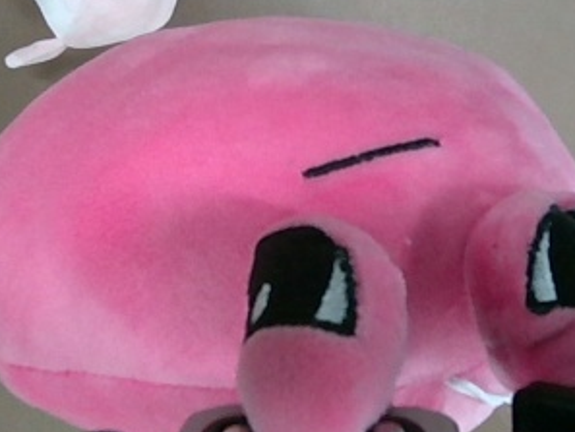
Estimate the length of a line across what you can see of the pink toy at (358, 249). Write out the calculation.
Actual span ≈ 14.0 cm
Opposite edges: (29, 401), (567, 154)
Span in the image = √((567 - 29)² + (401 - 154)²) = 592 px
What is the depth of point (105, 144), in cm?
17.0
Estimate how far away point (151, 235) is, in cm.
16.3
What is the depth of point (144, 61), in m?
0.184
